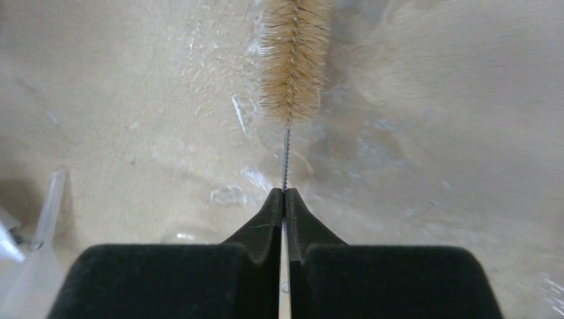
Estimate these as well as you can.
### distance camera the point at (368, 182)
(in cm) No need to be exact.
17 cm, roughly.

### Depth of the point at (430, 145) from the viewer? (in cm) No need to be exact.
Close to 16 cm.

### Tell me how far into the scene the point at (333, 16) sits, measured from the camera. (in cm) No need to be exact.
Estimated at 14 cm.

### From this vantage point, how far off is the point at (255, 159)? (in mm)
It's about 168 mm away.

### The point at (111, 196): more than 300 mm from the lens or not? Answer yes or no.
no

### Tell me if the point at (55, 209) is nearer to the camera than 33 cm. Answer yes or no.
yes

